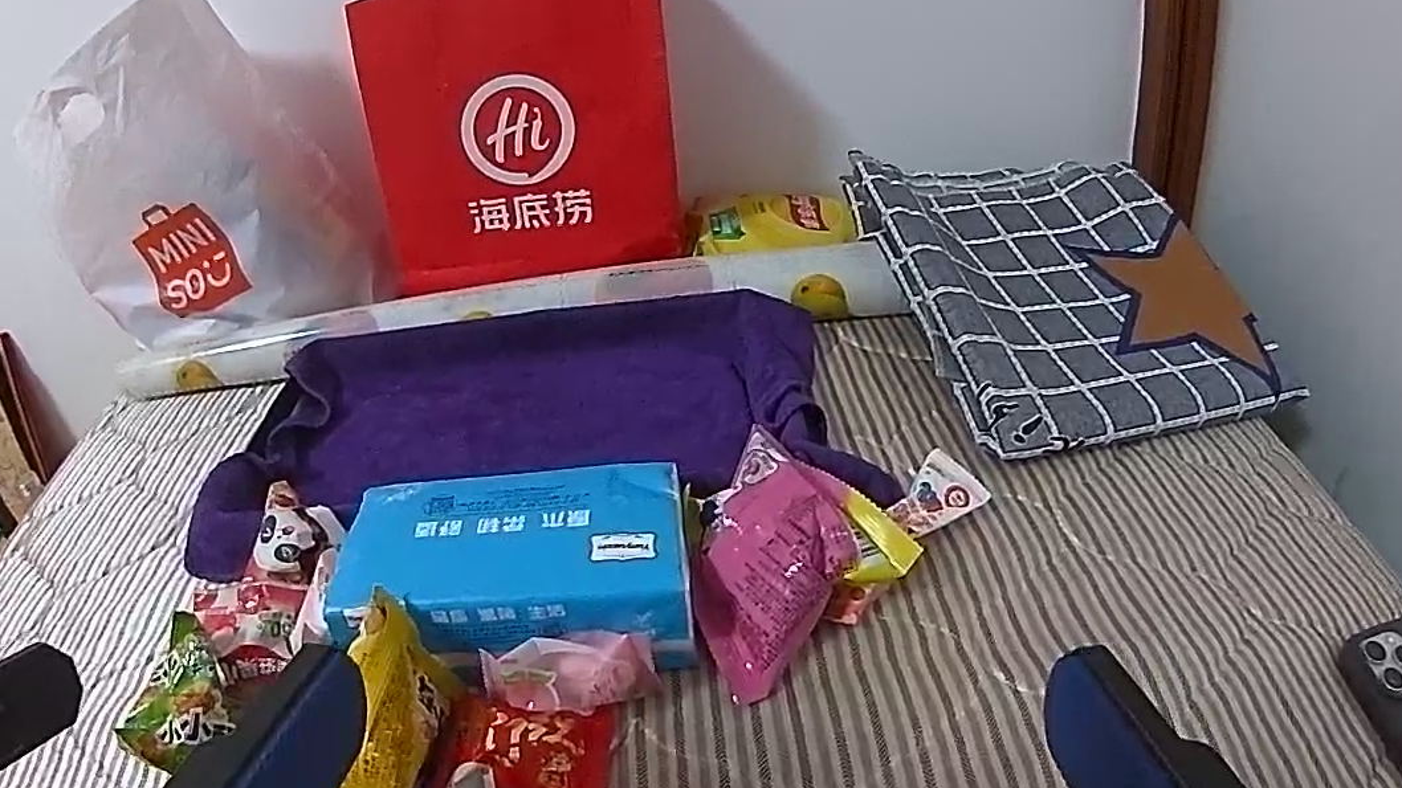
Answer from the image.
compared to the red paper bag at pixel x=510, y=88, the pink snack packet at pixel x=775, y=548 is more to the right in this shot.
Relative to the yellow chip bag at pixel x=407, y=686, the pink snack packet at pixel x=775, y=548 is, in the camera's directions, 5.6 inches right, 1.9 inches up and 1.8 inches forward.
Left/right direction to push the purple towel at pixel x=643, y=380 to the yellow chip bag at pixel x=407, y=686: left.
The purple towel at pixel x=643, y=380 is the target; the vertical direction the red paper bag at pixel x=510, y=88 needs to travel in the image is down.
